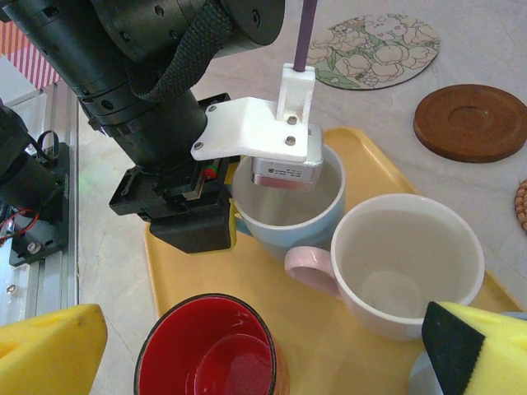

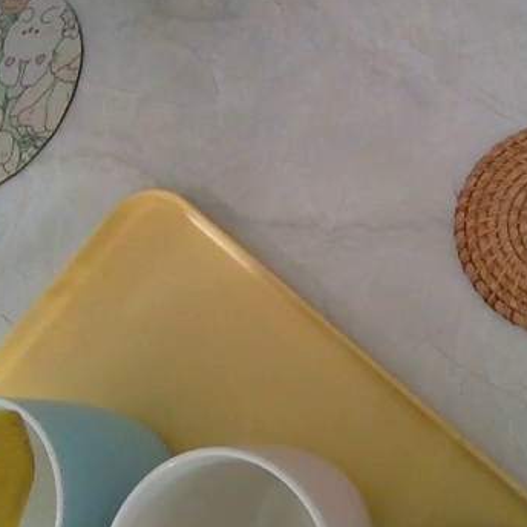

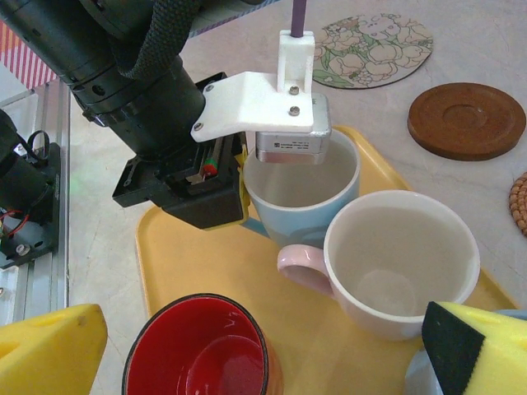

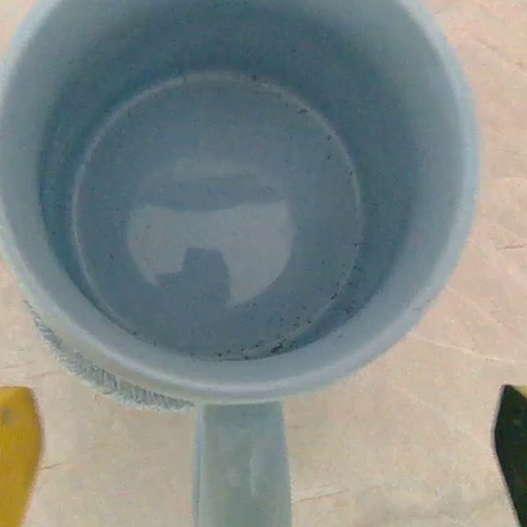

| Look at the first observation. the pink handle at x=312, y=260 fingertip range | 12 cm |
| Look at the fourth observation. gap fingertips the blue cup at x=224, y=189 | 10 cm |
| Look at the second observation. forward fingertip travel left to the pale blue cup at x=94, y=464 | 9 cm |
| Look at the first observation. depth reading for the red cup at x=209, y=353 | 26 cm |
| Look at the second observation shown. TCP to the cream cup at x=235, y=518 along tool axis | 11 cm |
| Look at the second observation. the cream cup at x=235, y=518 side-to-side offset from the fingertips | Left by 4 cm |
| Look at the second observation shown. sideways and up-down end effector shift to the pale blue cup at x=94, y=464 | Left by 9 cm / down by 11 cm |
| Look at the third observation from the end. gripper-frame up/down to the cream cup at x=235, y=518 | Down by 16 cm |
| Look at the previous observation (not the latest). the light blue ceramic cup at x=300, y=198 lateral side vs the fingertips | Right |
